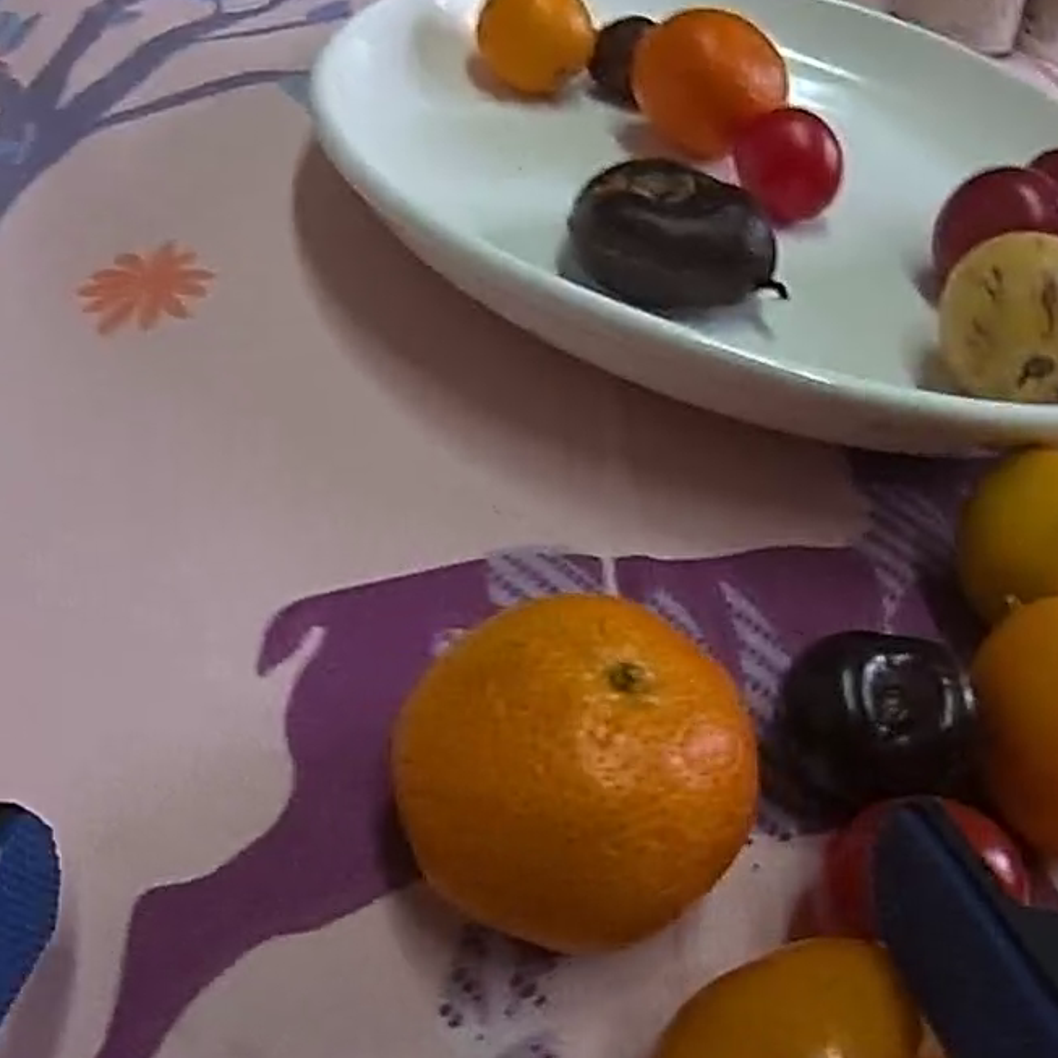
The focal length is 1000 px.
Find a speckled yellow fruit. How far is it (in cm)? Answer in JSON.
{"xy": [1047, 519], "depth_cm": 14.6}
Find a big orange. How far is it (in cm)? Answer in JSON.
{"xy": [571, 754], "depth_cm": 11.3}
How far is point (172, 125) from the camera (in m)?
0.28
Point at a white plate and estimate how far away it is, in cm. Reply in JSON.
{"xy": [472, 175], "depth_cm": 24.6}
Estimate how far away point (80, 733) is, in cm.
14.6
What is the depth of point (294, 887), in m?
0.13
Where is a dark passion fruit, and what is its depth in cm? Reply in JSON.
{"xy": [660, 234], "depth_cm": 19.6}
